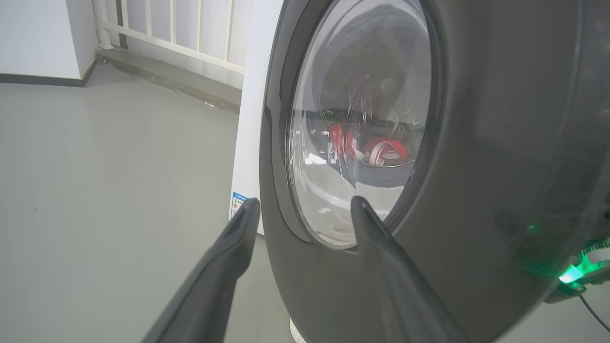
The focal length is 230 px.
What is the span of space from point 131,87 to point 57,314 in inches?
51.80

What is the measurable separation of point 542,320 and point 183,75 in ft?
6.301

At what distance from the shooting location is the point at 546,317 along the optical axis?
0.691m

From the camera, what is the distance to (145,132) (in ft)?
3.349

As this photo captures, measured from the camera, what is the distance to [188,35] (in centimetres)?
121.8

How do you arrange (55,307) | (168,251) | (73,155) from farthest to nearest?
(73,155) > (168,251) > (55,307)

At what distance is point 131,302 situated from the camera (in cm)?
47.9

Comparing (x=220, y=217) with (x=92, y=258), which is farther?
(x=220, y=217)

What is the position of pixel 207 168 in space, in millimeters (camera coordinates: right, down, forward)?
(-378, 7, 902)

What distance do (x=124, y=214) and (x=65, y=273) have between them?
7.54 inches

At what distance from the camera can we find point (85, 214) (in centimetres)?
61.6

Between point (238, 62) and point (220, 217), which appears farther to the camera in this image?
point (238, 62)

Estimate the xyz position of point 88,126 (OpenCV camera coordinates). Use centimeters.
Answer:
(-92.3, -17.5, 95.9)

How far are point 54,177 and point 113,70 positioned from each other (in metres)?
1.143

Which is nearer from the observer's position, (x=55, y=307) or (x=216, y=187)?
(x=55, y=307)

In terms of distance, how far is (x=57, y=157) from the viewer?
76.8cm

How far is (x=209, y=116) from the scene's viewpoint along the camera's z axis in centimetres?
125.3

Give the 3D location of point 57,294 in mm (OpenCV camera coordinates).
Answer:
(-513, 263, 450)

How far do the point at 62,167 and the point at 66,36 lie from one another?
846mm

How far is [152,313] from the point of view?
1.542 ft

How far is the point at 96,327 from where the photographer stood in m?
0.426

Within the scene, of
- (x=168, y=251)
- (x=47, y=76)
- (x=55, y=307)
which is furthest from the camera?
(x=47, y=76)

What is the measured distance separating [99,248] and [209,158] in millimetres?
483
